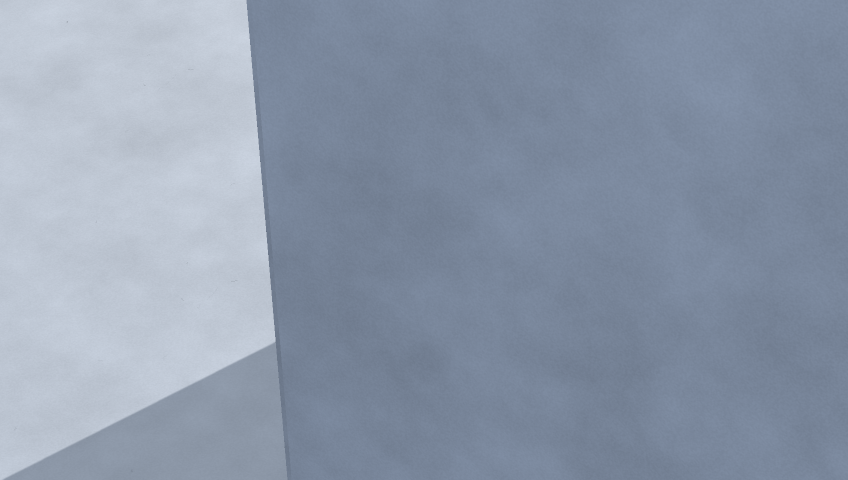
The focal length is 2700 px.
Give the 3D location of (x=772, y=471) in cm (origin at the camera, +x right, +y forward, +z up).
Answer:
(10.8, 83.8, -7.2)

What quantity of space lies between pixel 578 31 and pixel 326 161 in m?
0.117

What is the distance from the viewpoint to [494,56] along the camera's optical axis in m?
0.800

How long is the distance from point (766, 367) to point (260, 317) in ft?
1.127

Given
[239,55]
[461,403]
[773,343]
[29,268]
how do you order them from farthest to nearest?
[239,55]
[29,268]
[461,403]
[773,343]

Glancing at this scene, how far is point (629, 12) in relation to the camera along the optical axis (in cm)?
76.5

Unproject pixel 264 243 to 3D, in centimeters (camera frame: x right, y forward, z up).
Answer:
(-6.8, 115.3, -0.1)

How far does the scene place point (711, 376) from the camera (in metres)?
0.829

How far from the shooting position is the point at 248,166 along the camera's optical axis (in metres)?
1.197

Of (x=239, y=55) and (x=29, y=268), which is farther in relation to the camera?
(x=239, y=55)

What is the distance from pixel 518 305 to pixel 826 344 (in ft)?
0.347

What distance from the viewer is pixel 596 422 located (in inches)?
34.08

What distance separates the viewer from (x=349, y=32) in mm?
825

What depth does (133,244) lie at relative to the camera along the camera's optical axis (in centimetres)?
115.5

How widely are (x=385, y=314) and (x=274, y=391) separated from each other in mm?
197

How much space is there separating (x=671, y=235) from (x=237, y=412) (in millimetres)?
309

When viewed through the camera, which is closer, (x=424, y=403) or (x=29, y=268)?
(x=424, y=403)

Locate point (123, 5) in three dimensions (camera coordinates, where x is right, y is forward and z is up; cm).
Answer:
(-14.5, 130.6, 11.3)

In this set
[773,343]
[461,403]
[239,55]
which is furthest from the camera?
[239,55]

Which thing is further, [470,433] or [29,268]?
[29,268]

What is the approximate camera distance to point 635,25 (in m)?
0.767

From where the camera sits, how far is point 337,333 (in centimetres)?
90.5

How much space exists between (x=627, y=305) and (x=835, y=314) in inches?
2.78
